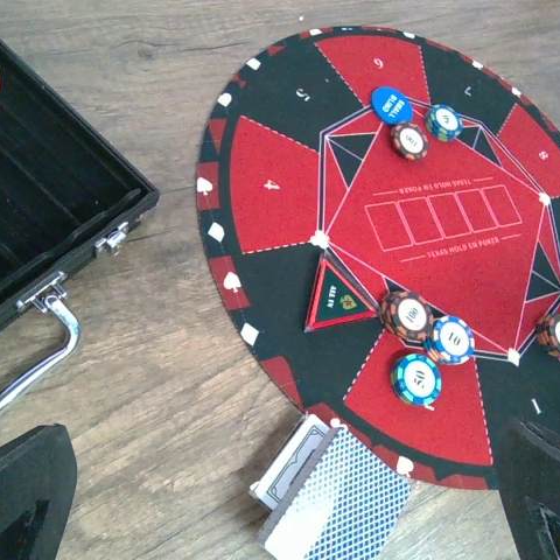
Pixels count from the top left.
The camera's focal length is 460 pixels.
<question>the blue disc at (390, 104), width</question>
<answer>4.7 cm</answer>
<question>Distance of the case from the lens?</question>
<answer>30.8 cm</answer>
